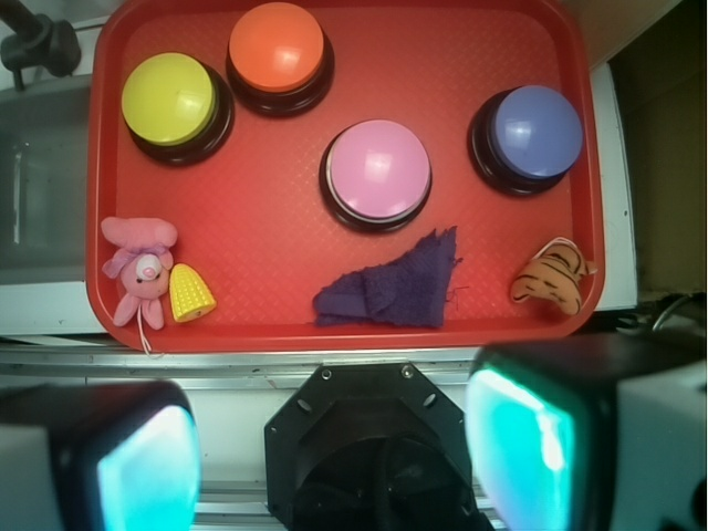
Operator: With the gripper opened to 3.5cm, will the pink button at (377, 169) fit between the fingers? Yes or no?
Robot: no
